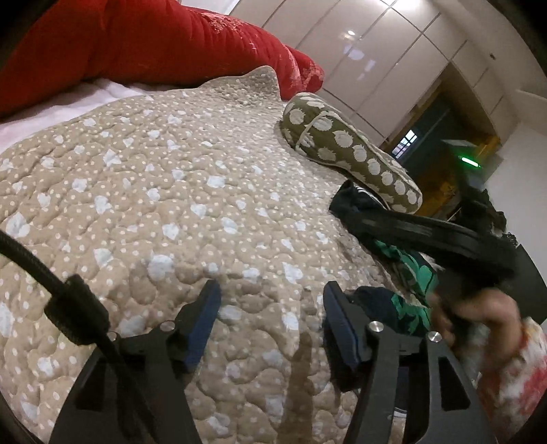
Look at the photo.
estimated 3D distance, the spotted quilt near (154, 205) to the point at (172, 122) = 12.2 cm
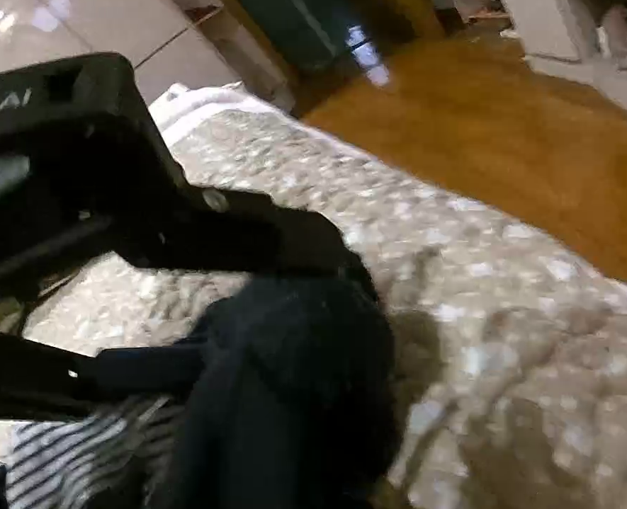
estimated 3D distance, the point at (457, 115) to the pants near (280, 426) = 149.5 cm
